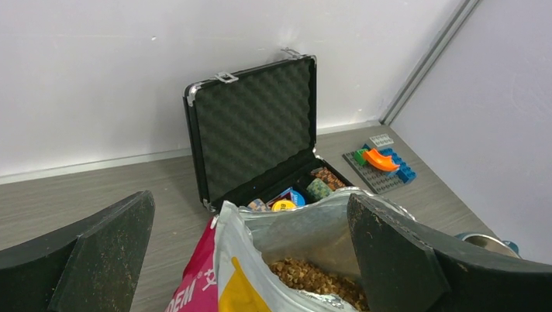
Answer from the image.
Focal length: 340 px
Could you estimate how far the spot at 337,310 is from the camera, in cm?

20.5

Could you estimate how far the spot at 56,198 is from the camera, in cm?

51.1

Could you estimate how far the spot at 329,256 is from the camera, in cm?

35.1

